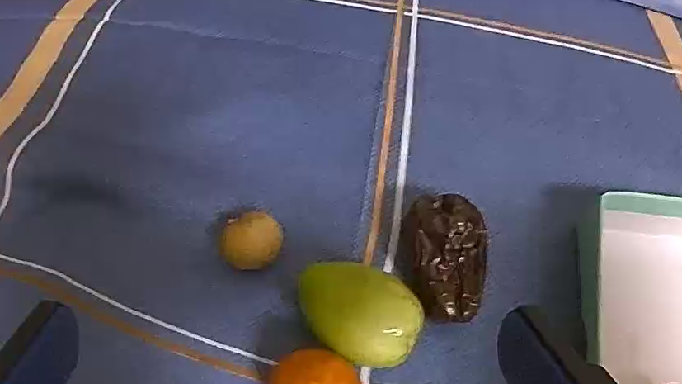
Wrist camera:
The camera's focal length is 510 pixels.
Horizontally in the camera view, the space between the small yellow fruit at (250, 236) and the green fruit at (359, 310) lies on which side of the small yellow fruit at (250, 236), left or right? Return JSON.
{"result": "right"}
If someone who confuses left with right were asked to point at the object on the left here, which would they point at, the small yellow fruit at (250, 236) or the green fruit at (359, 310)? Return JSON.
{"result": "the green fruit"}
